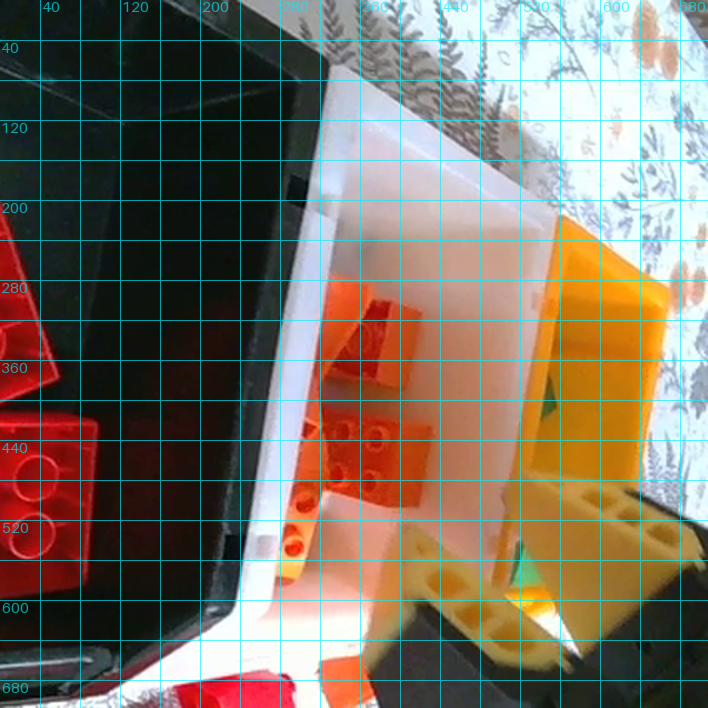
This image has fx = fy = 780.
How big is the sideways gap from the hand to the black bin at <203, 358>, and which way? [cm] left: 3.7 cm
